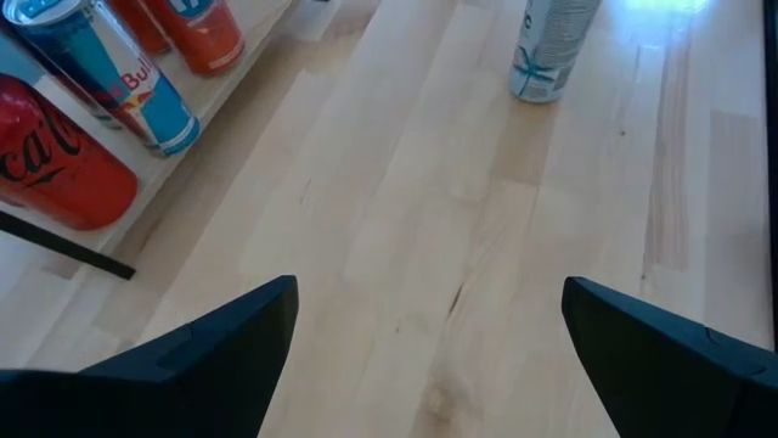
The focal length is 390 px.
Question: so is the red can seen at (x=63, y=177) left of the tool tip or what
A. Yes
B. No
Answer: A. Yes

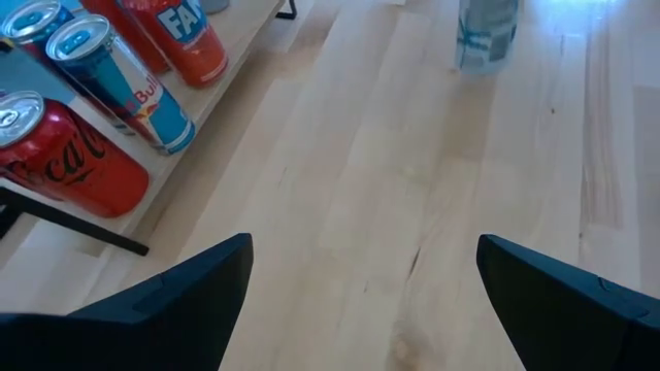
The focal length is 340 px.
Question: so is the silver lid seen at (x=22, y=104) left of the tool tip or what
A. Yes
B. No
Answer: A. Yes

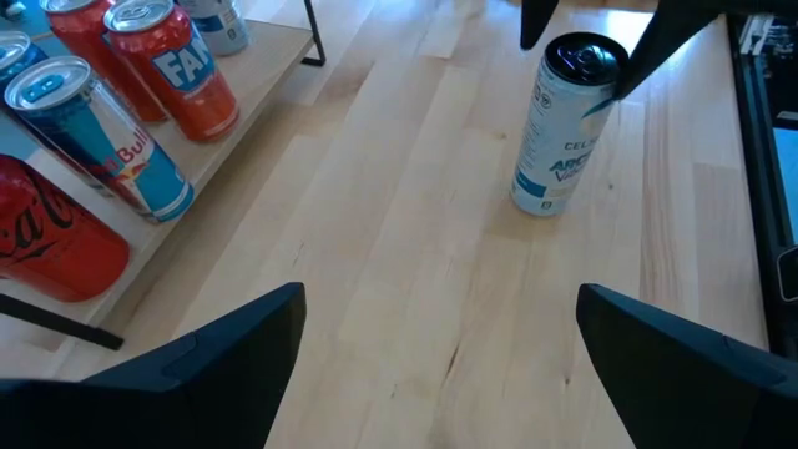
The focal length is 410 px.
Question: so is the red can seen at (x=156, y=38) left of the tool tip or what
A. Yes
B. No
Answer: A. Yes

